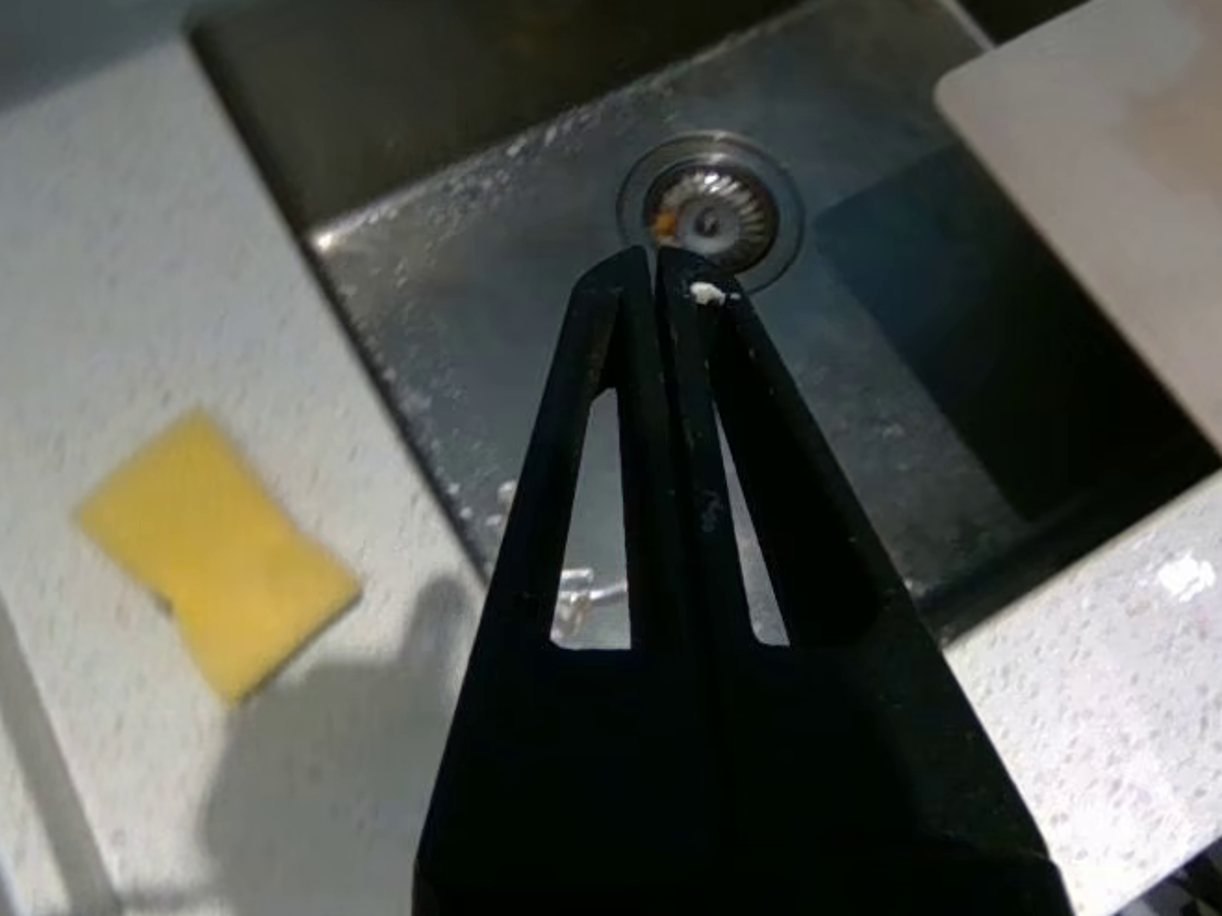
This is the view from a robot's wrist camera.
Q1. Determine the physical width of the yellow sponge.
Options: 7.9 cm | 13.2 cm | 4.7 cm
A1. 4.7 cm

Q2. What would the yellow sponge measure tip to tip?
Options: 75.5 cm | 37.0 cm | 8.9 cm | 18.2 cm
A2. 8.9 cm

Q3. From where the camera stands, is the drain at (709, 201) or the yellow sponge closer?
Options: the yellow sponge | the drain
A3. the yellow sponge

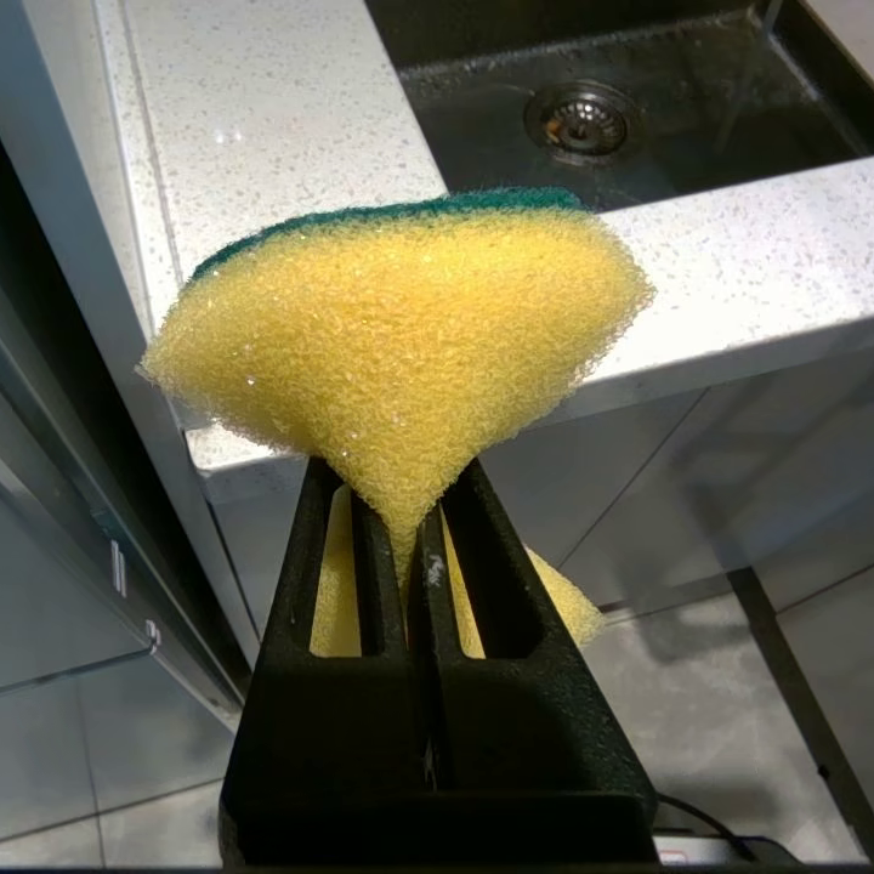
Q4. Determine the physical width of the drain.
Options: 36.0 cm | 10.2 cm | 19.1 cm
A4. 10.2 cm

